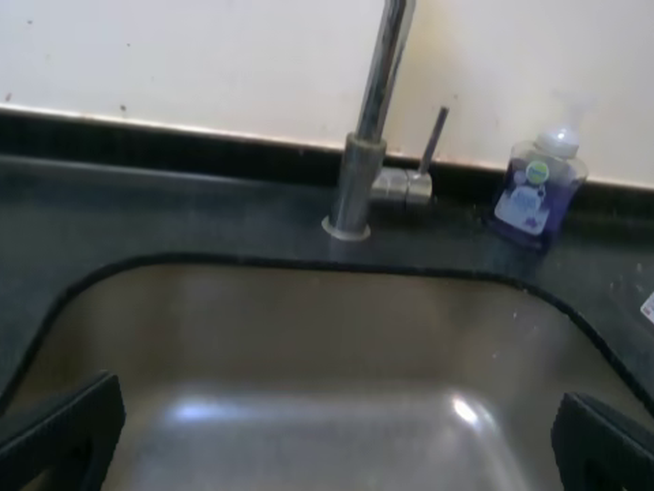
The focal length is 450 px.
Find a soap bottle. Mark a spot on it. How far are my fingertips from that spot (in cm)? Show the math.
Where the fingertips would meet: pixel (338, 408), depth ≈ 9.7 cm
Soap bottle: pixel (547, 175), depth ≈ 44.5 cm
Forward = object depth - fingertip depth = 44.5 - 9.7 = 34.8 cm
Right of the fingertips ≈ 21.0 cm
Down from the fingertips ≈ -10.9 cm
Total distance = sqrt(forward^2 + right^2 + down^2) = sqrt(34.8^2 + 21.0^2 + (-10.9)^2) = 42.1 cm
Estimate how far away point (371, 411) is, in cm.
43.6
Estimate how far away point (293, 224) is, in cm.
42.6
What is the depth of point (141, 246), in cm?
35.7
